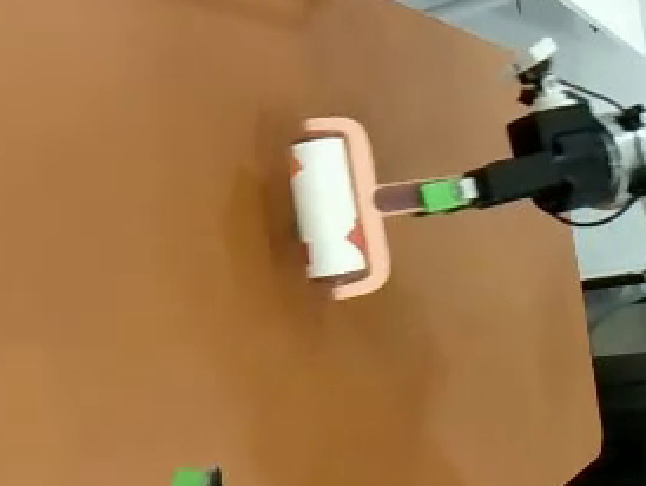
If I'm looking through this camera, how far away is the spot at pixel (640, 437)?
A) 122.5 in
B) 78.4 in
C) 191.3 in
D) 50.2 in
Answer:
B
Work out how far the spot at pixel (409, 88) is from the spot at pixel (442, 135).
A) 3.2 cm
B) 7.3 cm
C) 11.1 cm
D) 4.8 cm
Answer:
B
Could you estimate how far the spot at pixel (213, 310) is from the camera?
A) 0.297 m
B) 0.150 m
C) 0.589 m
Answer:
C
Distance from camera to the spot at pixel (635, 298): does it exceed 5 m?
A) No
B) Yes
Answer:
A
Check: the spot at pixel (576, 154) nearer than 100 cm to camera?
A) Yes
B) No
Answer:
A
